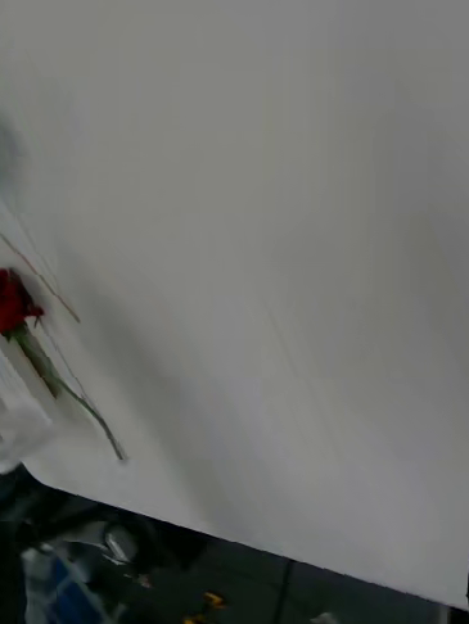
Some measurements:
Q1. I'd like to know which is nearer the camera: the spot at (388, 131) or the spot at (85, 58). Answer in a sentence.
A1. Looking at the spot at (388, 131) and the spot at (85, 58), the camera sits closer to the spot at (388, 131).

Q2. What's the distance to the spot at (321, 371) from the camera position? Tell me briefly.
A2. The spot at (321, 371) sits 38.7 cm from the camera.

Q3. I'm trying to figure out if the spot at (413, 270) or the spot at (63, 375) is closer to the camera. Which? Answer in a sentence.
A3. Between the spot at (413, 270) and the spot at (63, 375), the one more in the foreground is the spot at (413, 270).

